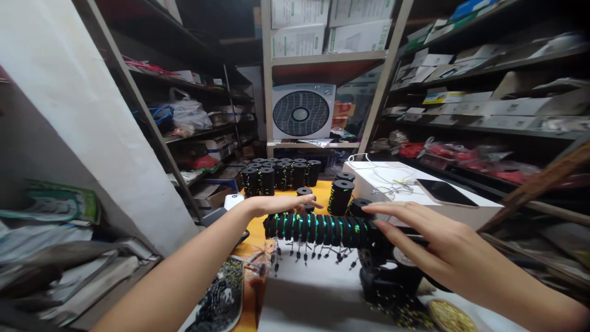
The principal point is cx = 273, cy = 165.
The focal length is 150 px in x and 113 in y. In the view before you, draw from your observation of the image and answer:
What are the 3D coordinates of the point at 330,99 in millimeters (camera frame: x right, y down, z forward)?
(266, -410, 690)

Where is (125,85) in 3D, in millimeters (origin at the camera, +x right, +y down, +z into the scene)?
(-605, -428, 599)

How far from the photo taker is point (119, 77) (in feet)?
1.886

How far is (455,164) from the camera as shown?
1084mm

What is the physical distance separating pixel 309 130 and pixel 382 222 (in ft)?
2.187

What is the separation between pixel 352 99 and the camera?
8.842ft

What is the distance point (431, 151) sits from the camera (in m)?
1.211

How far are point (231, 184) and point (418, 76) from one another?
6.699 feet

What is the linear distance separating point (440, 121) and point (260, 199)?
5.531ft

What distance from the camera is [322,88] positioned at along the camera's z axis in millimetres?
674

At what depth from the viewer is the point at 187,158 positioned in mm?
1168

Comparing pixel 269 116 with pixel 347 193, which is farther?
pixel 269 116

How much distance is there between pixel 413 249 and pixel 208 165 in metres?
1.297

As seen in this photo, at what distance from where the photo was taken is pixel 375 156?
6.083 ft

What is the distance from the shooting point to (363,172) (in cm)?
53.1

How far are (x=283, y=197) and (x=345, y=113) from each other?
865 millimetres

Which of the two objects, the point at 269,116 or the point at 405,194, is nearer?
the point at 405,194

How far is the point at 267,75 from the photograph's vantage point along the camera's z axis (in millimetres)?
573

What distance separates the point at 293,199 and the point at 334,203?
10.28 inches

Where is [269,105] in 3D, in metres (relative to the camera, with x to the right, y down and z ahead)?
(-0.017, -0.340, 0.632)
